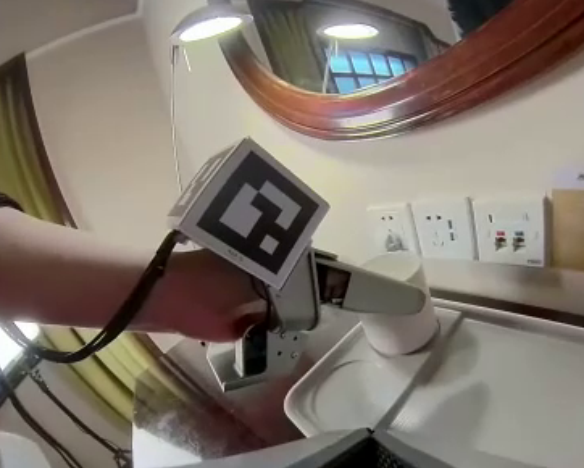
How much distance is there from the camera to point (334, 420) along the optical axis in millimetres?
190

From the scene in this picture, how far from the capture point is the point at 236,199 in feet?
0.483

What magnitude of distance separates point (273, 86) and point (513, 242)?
490 mm

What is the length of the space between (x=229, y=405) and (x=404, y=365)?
0.868ft

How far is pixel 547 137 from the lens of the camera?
0.161 metres

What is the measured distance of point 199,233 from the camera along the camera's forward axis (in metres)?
0.140

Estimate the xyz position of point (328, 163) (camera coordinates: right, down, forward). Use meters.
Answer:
(0.064, -0.134, 0.470)

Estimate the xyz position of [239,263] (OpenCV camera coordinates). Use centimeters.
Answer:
(-3.0, 1.6, 14.3)

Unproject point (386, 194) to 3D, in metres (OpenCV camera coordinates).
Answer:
(0.146, -0.068, 0.377)

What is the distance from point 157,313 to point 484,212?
1.124 feet

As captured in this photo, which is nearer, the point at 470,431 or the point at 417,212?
the point at 470,431

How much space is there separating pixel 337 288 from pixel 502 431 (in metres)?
0.178

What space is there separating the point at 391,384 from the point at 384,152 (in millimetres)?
318

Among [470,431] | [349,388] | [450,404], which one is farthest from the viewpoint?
[349,388]

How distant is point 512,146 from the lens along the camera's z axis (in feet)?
0.642

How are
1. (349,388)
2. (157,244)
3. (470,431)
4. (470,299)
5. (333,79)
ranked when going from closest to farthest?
1. (470,431)
2. (349,388)
3. (470,299)
4. (333,79)
5. (157,244)

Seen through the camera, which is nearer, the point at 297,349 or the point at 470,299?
the point at 297,349

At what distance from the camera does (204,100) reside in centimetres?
85.1

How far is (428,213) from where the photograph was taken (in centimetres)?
31.5

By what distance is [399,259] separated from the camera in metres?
0.240

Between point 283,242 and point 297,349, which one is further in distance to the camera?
point 297,349

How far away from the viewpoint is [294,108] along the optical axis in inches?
17.62

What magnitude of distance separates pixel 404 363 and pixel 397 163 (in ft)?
0.907
